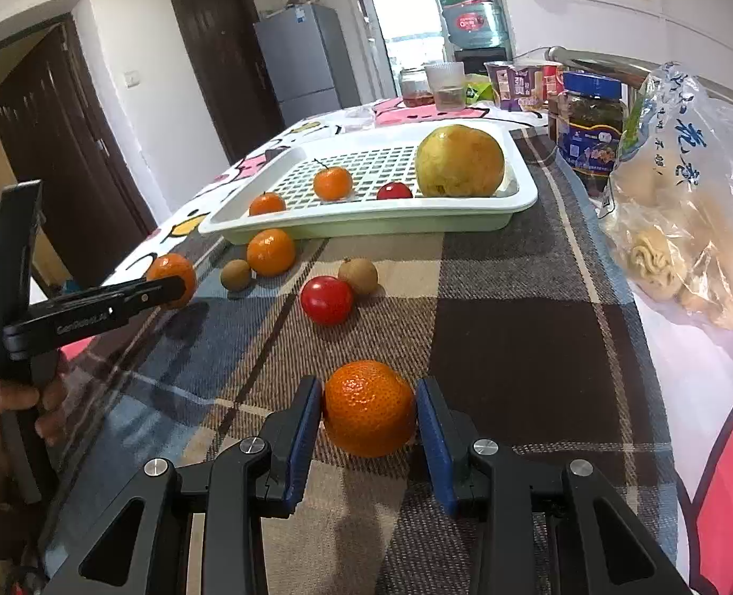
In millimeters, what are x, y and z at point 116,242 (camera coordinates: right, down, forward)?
(-1526, -342, 1548)

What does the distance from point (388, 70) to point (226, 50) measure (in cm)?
151.3

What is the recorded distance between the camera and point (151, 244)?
42.4 cm

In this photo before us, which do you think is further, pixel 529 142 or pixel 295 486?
pixel 529 142

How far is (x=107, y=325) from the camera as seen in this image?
13.8cm

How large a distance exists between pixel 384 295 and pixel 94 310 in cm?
17.7

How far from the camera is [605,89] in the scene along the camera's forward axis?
0.614ft

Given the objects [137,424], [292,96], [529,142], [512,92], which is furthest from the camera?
[292,96]

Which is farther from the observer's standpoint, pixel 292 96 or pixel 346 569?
pixel 292 96

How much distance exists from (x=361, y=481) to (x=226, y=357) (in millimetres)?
123

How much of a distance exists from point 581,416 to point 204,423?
0.20 m

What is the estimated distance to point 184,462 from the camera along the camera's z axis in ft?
0.47

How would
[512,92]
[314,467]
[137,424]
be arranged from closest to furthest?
[314,467] < [137,424] < [512,92]

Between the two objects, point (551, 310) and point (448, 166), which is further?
point (448, 166)

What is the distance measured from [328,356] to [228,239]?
7.87 inches

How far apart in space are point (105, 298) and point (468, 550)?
8.40 inches

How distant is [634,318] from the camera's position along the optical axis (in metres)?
0.15

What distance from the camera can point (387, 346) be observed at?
0.584 ft

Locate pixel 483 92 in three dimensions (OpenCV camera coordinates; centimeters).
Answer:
(24.8, -43.7, 56.2)

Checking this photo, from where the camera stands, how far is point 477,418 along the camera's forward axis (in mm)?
134

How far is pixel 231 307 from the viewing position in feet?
0.78

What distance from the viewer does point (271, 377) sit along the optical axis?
0.18 metres

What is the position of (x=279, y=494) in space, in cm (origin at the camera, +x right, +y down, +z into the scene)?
(-1.9, 4.4, 6.1)
